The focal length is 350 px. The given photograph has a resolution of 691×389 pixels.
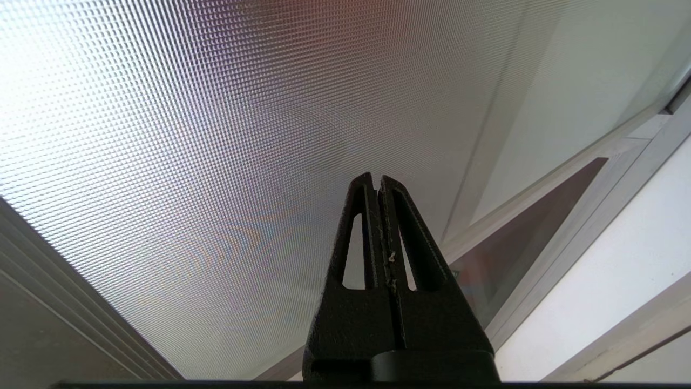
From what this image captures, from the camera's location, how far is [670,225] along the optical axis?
0.451m

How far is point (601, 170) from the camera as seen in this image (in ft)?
1.582

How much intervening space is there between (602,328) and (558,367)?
0.165m

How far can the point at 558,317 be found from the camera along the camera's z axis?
0.691 meters

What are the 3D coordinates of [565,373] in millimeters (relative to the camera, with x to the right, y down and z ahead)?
(427, 348, 668)

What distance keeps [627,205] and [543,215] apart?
0.118 metres

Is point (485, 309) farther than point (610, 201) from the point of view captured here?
Yes

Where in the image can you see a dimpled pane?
[216,161]

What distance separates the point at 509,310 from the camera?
79.3cm

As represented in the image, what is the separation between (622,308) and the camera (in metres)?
0.520

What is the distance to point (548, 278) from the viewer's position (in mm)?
684

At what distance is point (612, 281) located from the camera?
543mm

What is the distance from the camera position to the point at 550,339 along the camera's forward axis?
710mm

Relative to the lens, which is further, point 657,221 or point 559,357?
point 559,357

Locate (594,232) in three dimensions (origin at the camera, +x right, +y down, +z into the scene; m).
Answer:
(0.412, 0.064, 0.574)

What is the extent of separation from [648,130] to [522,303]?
463mm

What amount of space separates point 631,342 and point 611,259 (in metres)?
0.126
